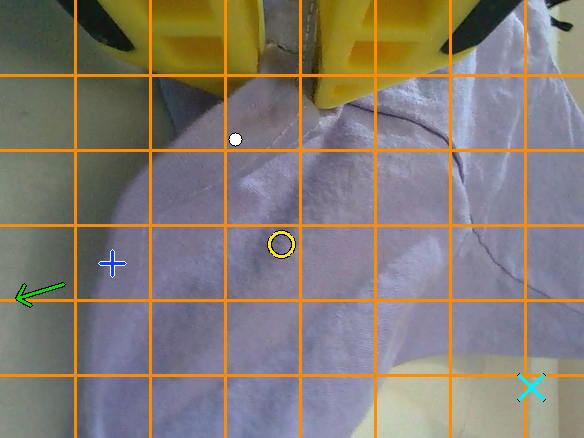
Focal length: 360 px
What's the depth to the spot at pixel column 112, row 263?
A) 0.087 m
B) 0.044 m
A
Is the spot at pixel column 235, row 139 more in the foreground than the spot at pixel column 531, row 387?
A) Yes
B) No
A
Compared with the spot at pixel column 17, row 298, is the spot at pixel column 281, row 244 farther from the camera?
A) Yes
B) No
A
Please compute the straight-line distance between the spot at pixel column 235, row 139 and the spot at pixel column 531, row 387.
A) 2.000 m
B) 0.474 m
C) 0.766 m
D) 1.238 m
B
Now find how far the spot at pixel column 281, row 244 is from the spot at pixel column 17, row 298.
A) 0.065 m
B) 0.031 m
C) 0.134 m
A
